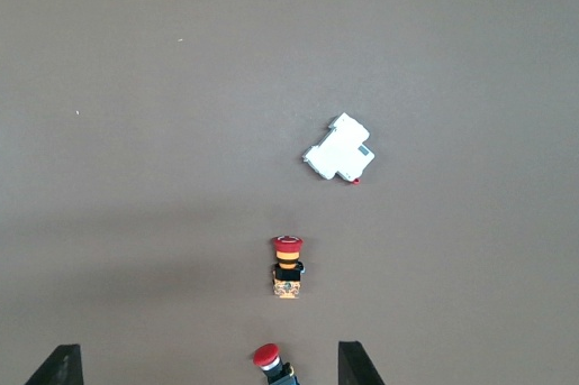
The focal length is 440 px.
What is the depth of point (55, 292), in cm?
59.9
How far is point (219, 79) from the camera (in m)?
0.572
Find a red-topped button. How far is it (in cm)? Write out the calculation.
Pixel: (267, 354)
Opposite edges: (253, 361), (278, 349)
Size in pixels = √((278 - 253)² + (361 - 349)²) = 28 px
True size ≈ 3.8 cm
Depth = focal length × true size / size in pixels = 440 × 3.8 / 28 = 59.7 cm
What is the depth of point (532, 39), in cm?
56.1
